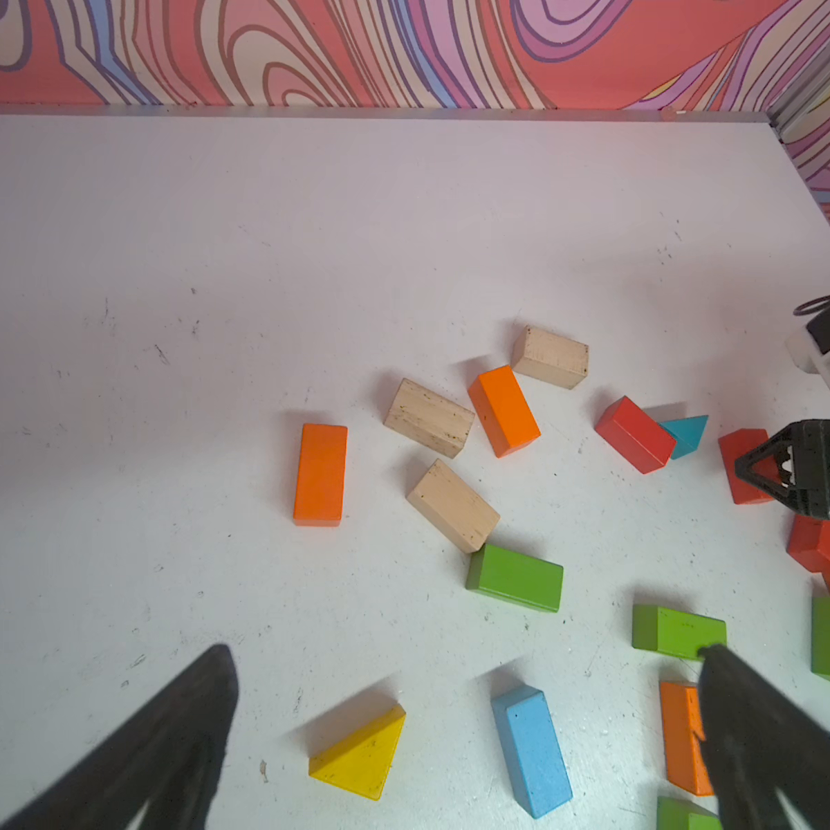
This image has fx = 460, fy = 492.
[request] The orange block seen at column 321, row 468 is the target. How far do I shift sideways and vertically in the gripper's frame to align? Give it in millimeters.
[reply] 90 left and 82 down
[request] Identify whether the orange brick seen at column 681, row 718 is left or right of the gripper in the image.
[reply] right
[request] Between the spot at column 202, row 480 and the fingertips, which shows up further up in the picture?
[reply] The spot at column 202, row 480
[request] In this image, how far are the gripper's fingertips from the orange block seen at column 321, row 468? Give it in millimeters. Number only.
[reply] 227
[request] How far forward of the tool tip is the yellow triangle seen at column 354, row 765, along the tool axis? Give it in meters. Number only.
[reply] 0.084
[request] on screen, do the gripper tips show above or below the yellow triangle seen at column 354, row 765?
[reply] Above
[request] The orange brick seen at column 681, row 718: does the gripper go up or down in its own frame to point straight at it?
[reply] down
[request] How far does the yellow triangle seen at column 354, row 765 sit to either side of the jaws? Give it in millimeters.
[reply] 59 left
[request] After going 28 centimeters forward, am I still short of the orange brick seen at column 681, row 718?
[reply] No
